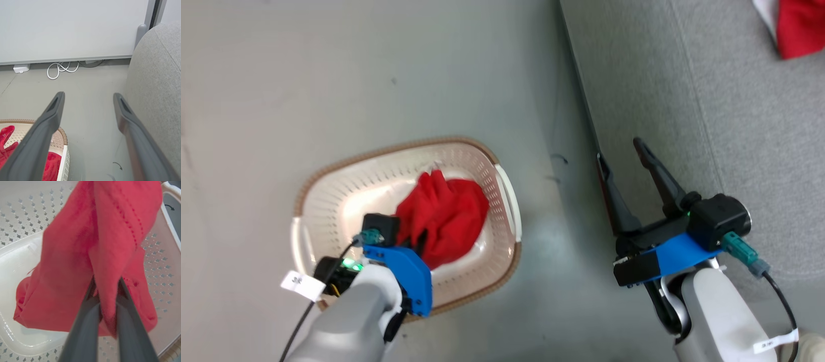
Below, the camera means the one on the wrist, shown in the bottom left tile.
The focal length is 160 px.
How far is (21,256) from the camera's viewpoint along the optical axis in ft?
0.90

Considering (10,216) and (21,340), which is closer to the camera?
(10,216)

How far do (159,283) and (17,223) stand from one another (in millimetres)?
224

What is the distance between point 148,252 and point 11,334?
0.816 feet

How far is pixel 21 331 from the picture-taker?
0.26 m

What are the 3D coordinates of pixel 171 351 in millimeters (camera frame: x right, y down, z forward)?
(82, 81, 149)

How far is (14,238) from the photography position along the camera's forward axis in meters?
0.26

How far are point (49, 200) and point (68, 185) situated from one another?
1.33 inches

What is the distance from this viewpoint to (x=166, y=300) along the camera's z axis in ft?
0.68

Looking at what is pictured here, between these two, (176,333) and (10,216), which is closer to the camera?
(176,333)

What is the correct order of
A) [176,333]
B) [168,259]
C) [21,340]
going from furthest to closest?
1. [21,340]
2. [168,259]
3. [176,333]

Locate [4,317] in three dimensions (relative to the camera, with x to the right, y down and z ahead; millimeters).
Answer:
(-132, 71, 260)

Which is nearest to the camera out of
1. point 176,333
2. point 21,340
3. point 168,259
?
point 176,333

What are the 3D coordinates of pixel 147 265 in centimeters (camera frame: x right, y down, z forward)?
(9.5, -0.9, 24.6)

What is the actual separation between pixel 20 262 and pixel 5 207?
0.11 m

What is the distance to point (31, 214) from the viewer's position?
0.729 ft

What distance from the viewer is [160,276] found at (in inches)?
8.80

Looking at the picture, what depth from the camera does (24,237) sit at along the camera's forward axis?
10.61 inches

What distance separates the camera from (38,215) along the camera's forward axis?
23.2cm

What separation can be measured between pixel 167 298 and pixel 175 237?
0.276 ft

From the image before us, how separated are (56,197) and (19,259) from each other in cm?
12.5

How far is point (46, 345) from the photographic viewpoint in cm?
26.6

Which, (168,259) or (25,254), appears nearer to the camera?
(168,259)
